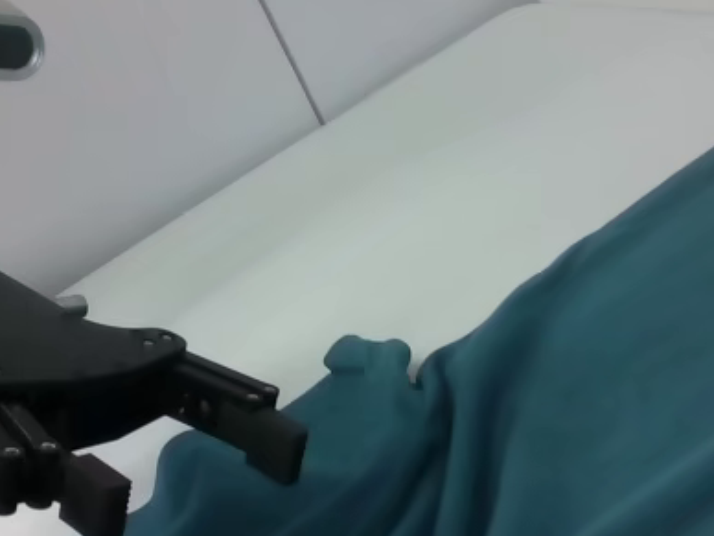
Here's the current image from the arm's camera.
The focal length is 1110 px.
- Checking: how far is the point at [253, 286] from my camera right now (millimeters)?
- 692 mm
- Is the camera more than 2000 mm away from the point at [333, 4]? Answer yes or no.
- no
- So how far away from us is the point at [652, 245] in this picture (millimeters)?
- 500 mm
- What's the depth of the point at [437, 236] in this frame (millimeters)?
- 625 mm
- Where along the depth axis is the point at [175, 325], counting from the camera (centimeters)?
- 69.7 cm
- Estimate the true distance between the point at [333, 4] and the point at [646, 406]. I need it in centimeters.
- 57.9 cm
